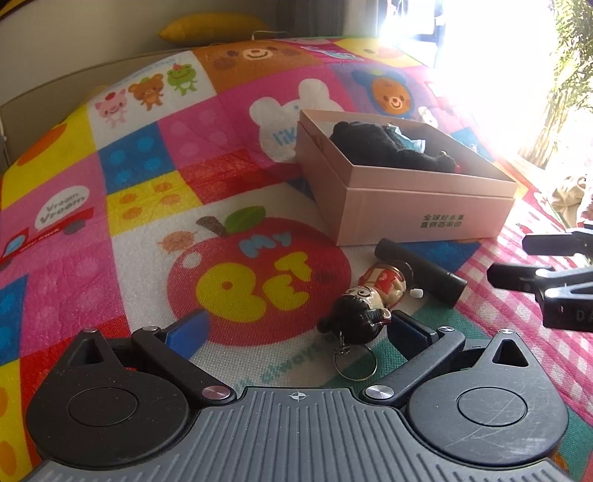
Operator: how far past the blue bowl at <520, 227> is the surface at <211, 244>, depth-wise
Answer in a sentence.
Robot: This image doesn't seem to have a blue bowl in it.
Operator: Locate a yellow cushion and estimate the distance from the camera (mm).
Robot: <211, 27>, 699 mm
Operator: How far is it from the surface at <143, 144> over to the surface at <371, 194>? Tell me briefly.
Robot: Estimated: 309 mm.
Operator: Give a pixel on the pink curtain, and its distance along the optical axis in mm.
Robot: I don't see any pink curtain in this image.
Operator: Point to the pink open box.
Robot: <407, 200>
Operator: Locate a small doll keychain and estimate the distance from the camera (mm).
Robot: <365, 305>, 130 mm
Operator: Give the depth of the surface at <518, 326> relative to the camera. Tell me briefly.
Robot: The surface at <518, 326> sits about 158 mm away.
